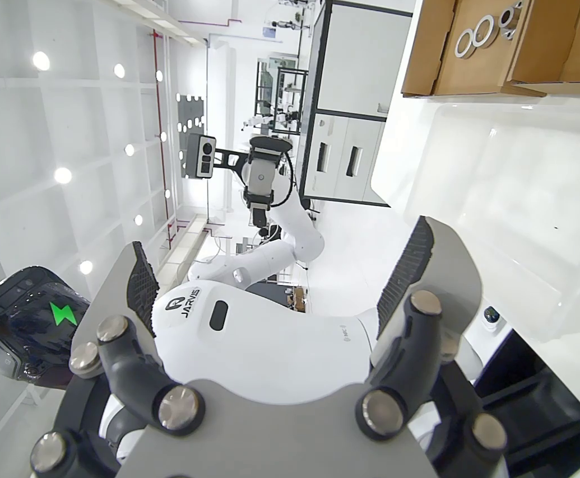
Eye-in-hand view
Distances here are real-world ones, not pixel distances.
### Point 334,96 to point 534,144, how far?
30.8 inches

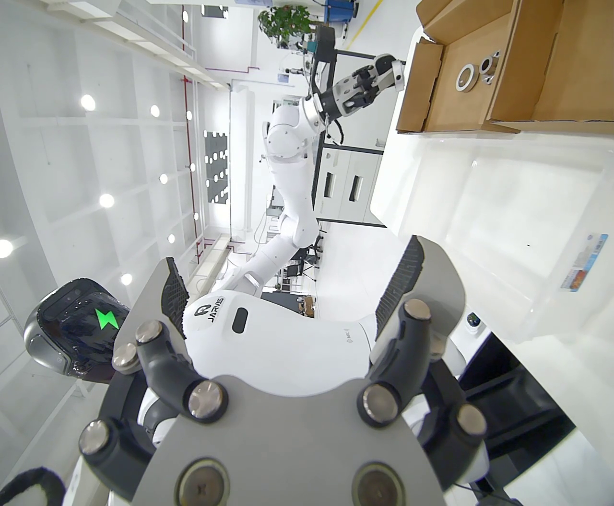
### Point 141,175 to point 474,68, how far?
217.0 inches

